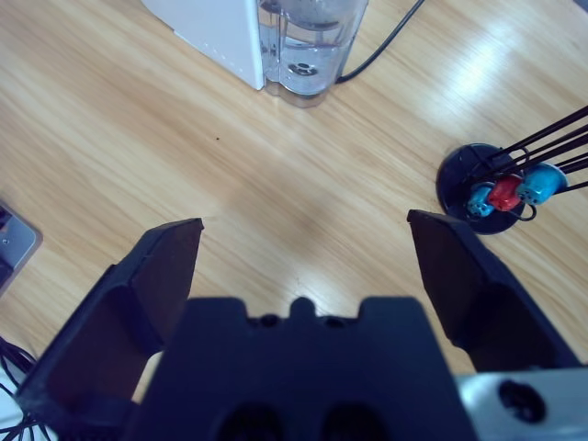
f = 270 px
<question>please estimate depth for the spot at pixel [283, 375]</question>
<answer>45 mm from the camera.</answer>
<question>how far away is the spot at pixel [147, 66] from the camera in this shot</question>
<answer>Estimated at 315 mm.</answer>
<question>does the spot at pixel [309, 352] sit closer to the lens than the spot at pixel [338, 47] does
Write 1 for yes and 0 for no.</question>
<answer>1</answer>
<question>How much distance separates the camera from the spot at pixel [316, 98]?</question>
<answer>Around 314 mm.</answer>
